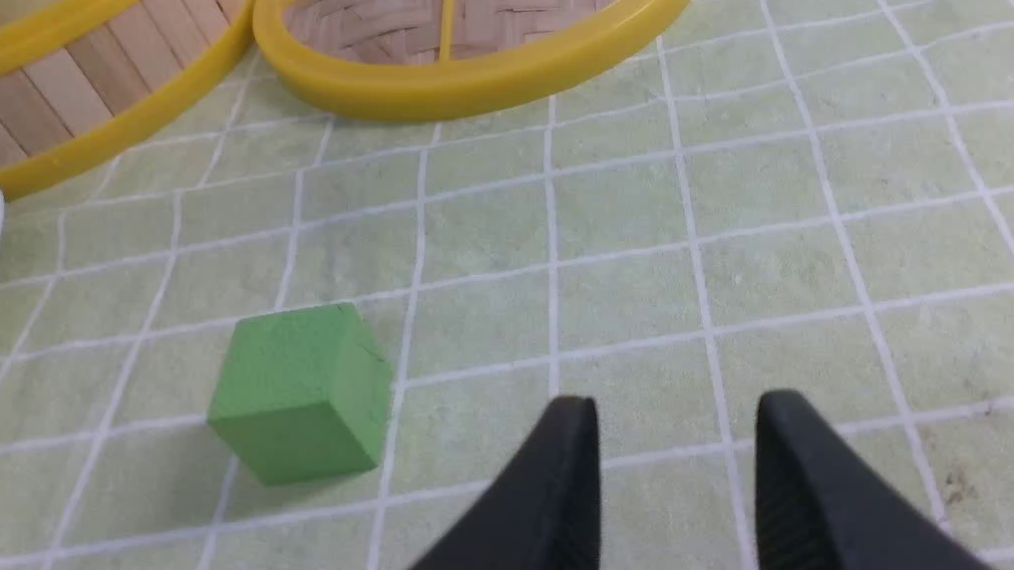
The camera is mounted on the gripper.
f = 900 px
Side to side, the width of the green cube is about 5 centimetres.
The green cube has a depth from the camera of 22 centimetres.
